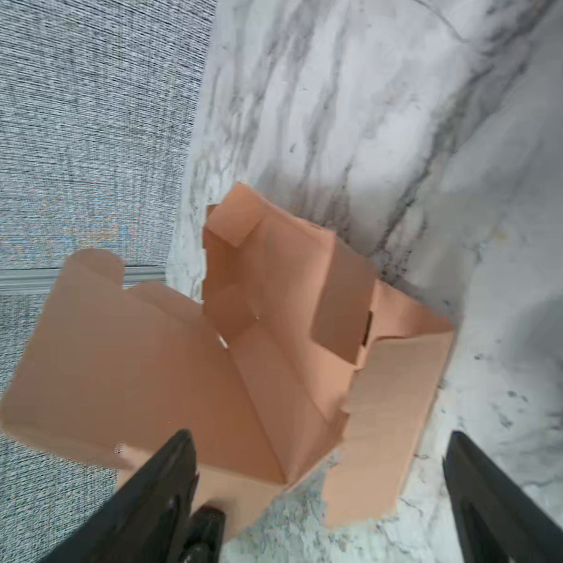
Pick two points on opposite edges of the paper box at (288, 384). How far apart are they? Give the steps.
Real size: about 21.1 cm
Opposite edges: (57, 279), (416, 442)
Size in the image = sqrt((416 - 57)^2 + (442 - 279)^2) = 394 px
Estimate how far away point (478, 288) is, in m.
0.127
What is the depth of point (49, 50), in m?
0.405
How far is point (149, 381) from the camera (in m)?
0.163
